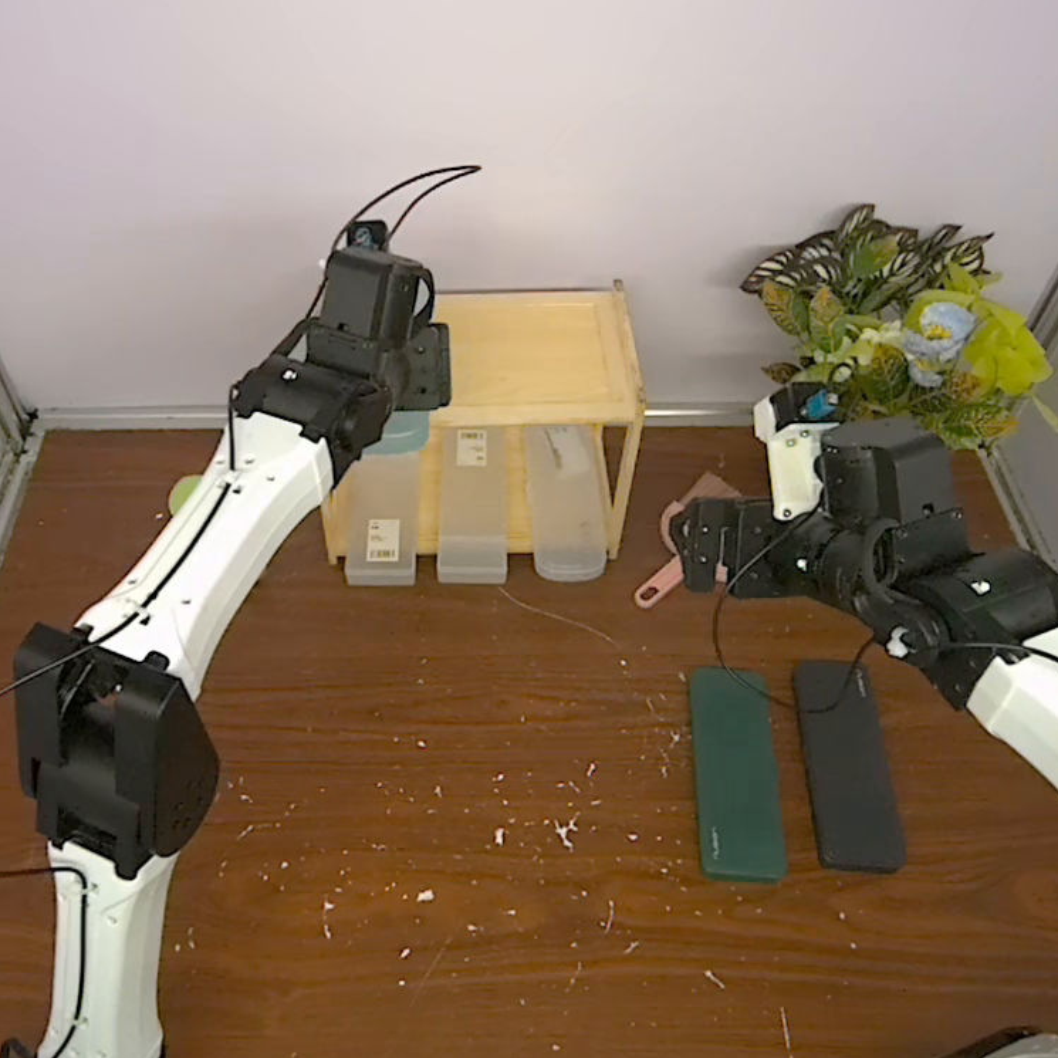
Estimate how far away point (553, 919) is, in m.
0.86
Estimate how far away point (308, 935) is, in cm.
86.2
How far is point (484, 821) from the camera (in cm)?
91.6
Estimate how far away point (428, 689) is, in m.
1.01
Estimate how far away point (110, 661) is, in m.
0.54
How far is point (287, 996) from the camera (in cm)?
82.7
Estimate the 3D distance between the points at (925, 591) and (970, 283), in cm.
58.6
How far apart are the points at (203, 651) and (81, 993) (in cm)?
23.1
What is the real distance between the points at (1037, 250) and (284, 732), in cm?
92.0
